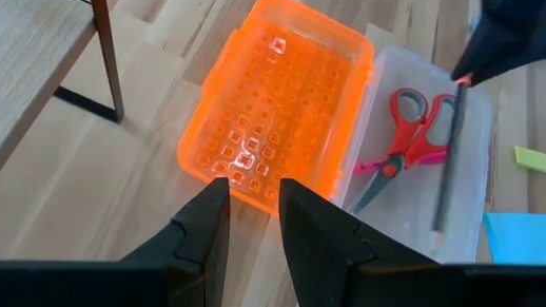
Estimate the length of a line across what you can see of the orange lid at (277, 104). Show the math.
Real span ≈ 14.6 cm
Edges: (209, 71), (350, 141)
Span in pixels = √((350 - 209)² + (141 - 71)²) = 157 px
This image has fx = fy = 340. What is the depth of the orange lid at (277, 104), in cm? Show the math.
Distance = focal length · real span / span in pixels = 340 · 14.6 / 157 = 31.6 cm
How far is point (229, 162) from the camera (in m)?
0.317
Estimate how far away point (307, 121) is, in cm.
34.9
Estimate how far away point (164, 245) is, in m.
0.064
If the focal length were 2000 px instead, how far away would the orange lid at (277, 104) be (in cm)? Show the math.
Distance = focal length · real span / span in pixels = 2000 · 14.6 / 157 = 186.0 cm
